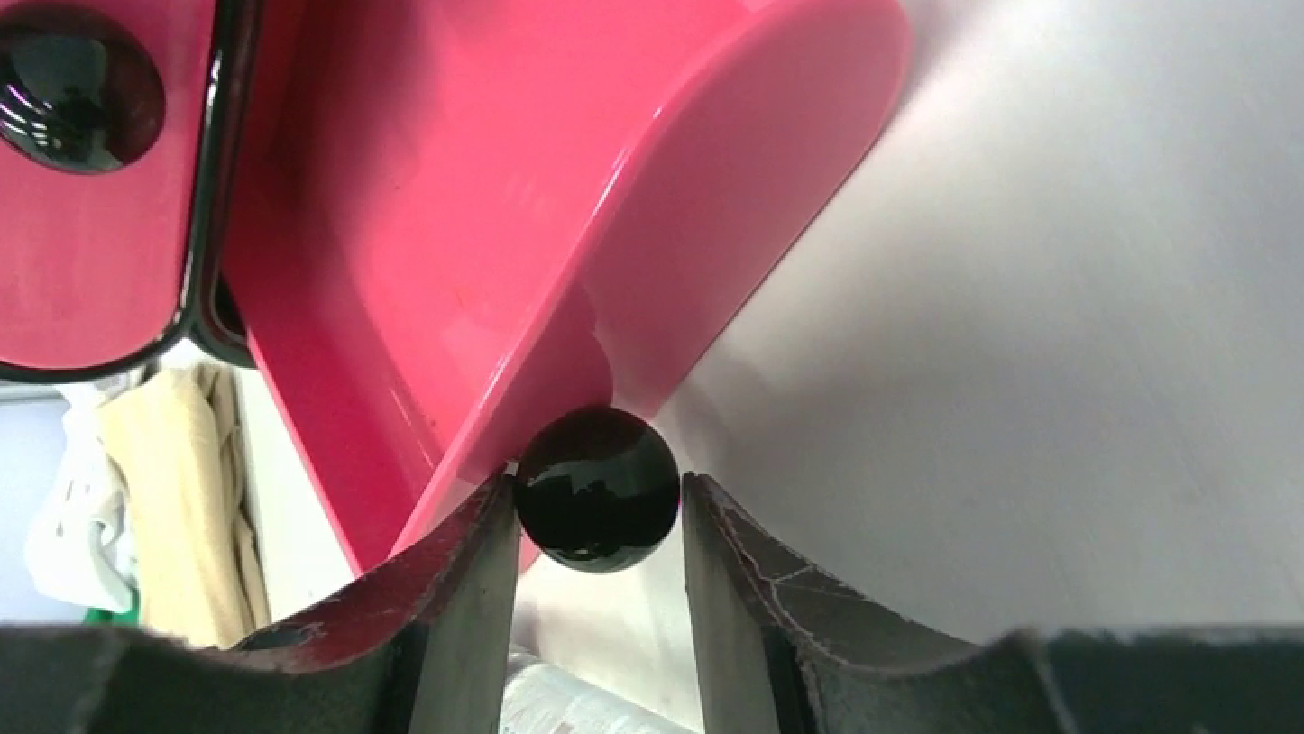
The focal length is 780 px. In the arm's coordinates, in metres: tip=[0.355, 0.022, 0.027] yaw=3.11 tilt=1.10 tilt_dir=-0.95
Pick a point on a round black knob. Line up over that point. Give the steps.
Round black knob: at (65, 82)
Spot straight below the gripper: (676, 475)
Error right in the picture: about -0.068 m
Error up in the picture: about 0.077 m
Picture right, in the arm's axes = (cos(yaw), sin(yaw)) = (cos(3.11), sin(3.11)) = (-1.000, 0.032)
Picture up, in the arm's axes = (-sin(yaw), cos(yaw)) = (-0.032, -1.000)
Move = error right * picture right + error up * picture up = -0.068 * (-1.000, 0.032) + 0.077 * (-0.032, -1.000) = (0.066, -0.079) m
New position = tip + move = (0.355, 0.022) + (0.066, -0.079) = (0.421, -0.057) m
Length of the move = sqrt(0.066^2 + (-0.079)^2) = 0.103 m
Lined up before moving (within 0.02 m)? 0.103 >= 0.02, so no
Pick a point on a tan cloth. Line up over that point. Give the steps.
Tan cloth: at (172, 435)
Spot straight below the gripper: (676, 475)
Error right in the picture: about -0.355 m
Error up in the picture: about -0.028 m, after correcting for the viewing angle (in raw pixels, the point is above the landing spot)
Picture right, in the arm's axes = (cos(yaw), sin(yaw)) = (cos(3.11), sin(3.11)) = (-1.000, 0.032)
Picture up, in the arm's axes = (-sin(yaw), cos(yaw)) = (-0.032, -1.000)
Move = error right * picture right + error up * picture up = -0.355 * (-1.000, 0.032) + (-0.028) * (-0.032, -1.000) = (0.356, 0.017) m
New position = tip + move = (0.355, 0.022) + (0.356, 0.017) = (0.711, 0.039) m
Length of the move = sqrt(0.356^2 + 0.017^2) = 0.356 m
Lined up before moving (within 0.02 m)? 0.356 >= 0.02, so no
